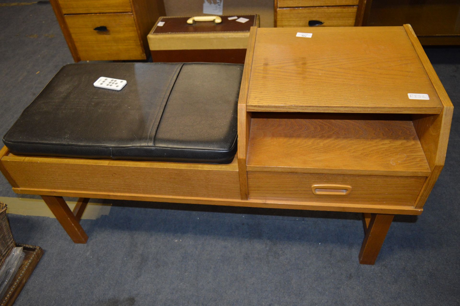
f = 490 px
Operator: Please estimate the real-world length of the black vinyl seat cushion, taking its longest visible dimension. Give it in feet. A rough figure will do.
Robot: approx. 2 feet
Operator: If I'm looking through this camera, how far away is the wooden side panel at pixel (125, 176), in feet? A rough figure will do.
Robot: approx. 4 feet
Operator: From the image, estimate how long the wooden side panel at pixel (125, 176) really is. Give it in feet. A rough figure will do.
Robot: approx. 2 feet
